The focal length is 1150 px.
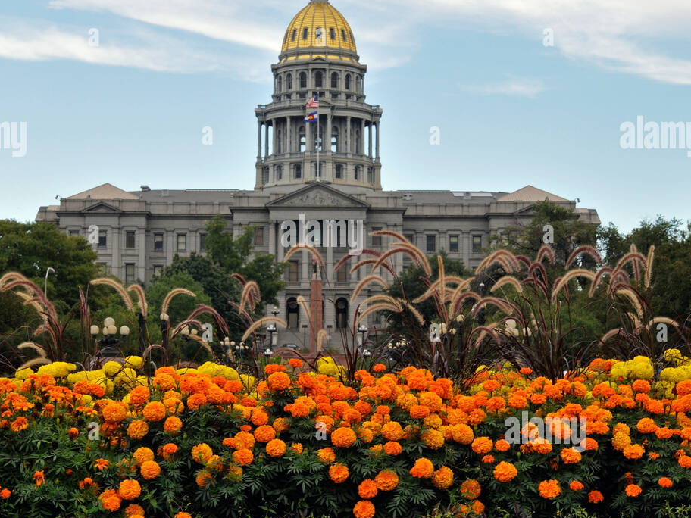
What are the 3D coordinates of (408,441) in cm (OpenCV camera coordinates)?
(56, 162, 1016)

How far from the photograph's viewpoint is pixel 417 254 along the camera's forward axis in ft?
41.0

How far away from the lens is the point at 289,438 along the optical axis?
10.2 metres

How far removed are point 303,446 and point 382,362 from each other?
2944 millimetres

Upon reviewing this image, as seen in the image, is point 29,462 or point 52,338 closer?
point 29,462

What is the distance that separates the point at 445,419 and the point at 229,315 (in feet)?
193

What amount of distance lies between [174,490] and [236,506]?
21.7 inches

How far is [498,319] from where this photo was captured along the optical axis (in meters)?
15.8

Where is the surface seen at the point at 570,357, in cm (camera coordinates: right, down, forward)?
(273, 119, 1397)

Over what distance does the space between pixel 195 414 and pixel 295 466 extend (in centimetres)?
113

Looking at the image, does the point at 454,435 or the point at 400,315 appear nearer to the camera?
the point at 454,435

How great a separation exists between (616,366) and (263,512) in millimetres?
4118

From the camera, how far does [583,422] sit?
10.4 m

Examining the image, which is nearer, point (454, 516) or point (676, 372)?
point (454, 516)

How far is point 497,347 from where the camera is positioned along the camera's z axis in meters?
13.8

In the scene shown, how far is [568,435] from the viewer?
10278mm

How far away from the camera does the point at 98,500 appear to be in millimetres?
9457

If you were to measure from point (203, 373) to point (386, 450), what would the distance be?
6.94 ft

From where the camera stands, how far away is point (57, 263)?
76620mm

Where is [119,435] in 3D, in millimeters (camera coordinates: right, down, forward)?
(-1992, 1551, 10041)

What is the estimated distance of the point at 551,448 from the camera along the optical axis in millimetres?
10141
